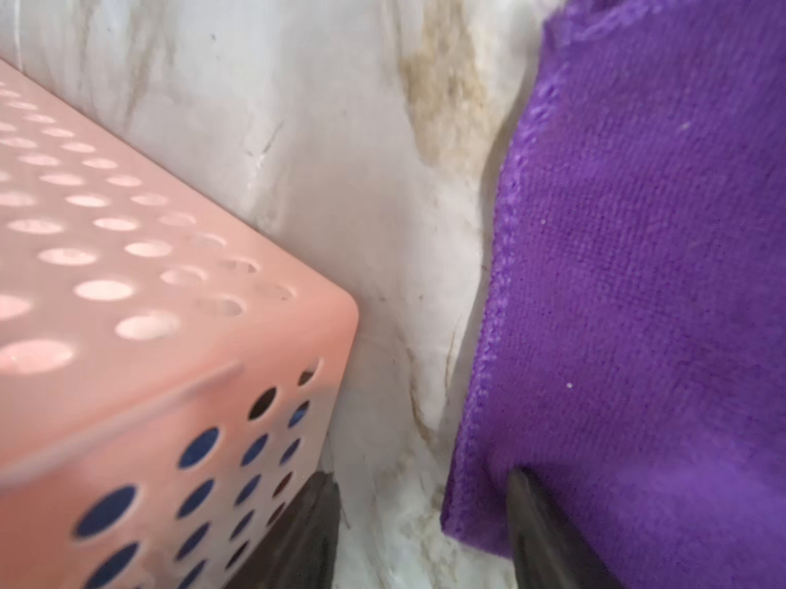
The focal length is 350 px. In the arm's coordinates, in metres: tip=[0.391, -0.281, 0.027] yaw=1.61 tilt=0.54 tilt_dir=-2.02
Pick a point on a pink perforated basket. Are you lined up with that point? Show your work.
Pink perforated basket: pixel (91, 266)
Going straight down, the gripper lands at: (441, 460)
Offset right in the picture ~ -0.050 m
Offset up in the picture ~ 0.059 m
Picture right, in the arm's axes = (cos(yaw), sin(yaw)) = (cos(1.61), sin(1.61)) = (-0.039, 0.999)
Picture up, in the arm's axes = (-sin(yaw), cos(yaw)) = (-0.999, -0.039)
Move = offset right * picture right + offset up * picture up = -0.050 * (-0.039, 0.999) + 0.059 * (-0.999, -0.039) = (-0.057, -0.052) m
Target = tip + move = (0.391, -0.281) + (-0.057, -0.052) = (0.334, -0.333) m
Distance to move = sqrt((-0.057)**2 + (-0.052)**2) = 0.077 m
Lined up (within 0.02 m)? 0.077 >= 0.02, so no
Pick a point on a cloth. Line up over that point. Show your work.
Cloth: pixel (715, 235)
Going straight down, the gripper lands at: (441, 460)
Offset right in the picture ~ 0.056 m
Offset up in the picture ~ 0.064 m
Picture right, in the arm's axes = (cos(yaw), sin(yaw)) = (cos(1.61), sin(1.61)) = (-0.039, 0.999)
Picture up, in the arm's axes = (-sin(yaw), cos(yaw)) = (-0.999, -0.039)
Move = offset right * picture right + offset up * picture up = 0.056 * (-0.039, 0.999) + 0.064 * (-0.999, -0.039) = (-0.066, 0.053) m
Target = tip + move = (0.391, -0.281) + (-0.066, 0.053) = (0.325, -0.228) m
Distance to move = sqrt((-0.066)**2 + 0.053**2) = 0.085 m
Lined up already (within 0.02 m)? 0.085 >= 0.02, so no
